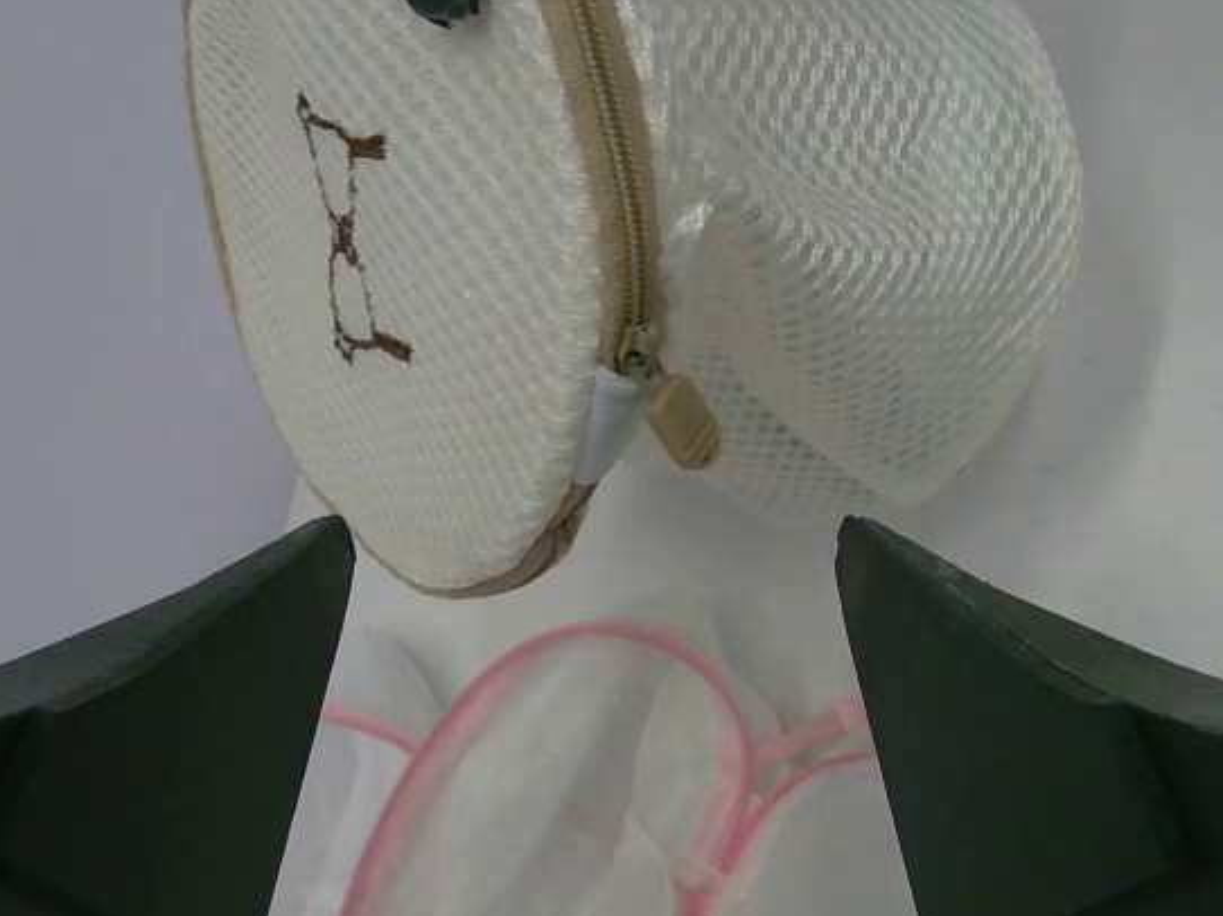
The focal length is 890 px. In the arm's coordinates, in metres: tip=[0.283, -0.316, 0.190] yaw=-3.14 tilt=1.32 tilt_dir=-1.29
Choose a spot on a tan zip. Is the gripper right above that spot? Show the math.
Tan zip: at (583, 16)
Going straight down, the gripper lands at: (1020, 617)
Offset right in the image ≈ 0.035 m (as if seen from straight overhead; perspective puts the point's pixel left of the landing spot)
Offset up in the image ≈ 0.064 m
Image right, in the arm's axes = (cos(yaw), sin(yaw)) = (cos(-3.14), sin(-3.14)) = (-1.000, -0.002)
Image up, in the arm's axes = (-sin(yaw), cos(yaw)) = (0.002, -1.000)
Move = offset right * image right + offset up * image up = 0.035 * (-1.000, -0.002) + 0.064 * (0.002, -1.000) = (-0.035, -0.064) m
Goal = tip + move = (0.283, -0.316) + (-0.035, -0.064) = (0.248, -0.380) m
Distance to move = sqrt((-0.035)^2 + (-0.064)^2) = 0.073 m
Lined up (within 0.02 m)? 0.073 >= 0.02, so no
